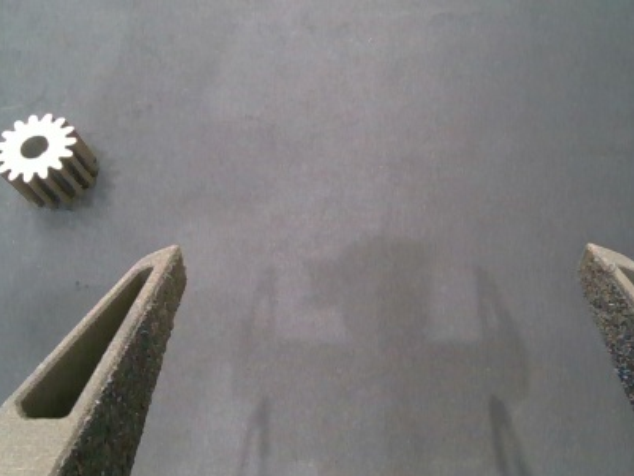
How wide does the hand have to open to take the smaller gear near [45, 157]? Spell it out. five centimetres
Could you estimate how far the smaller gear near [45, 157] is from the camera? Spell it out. twenty-five centimetres
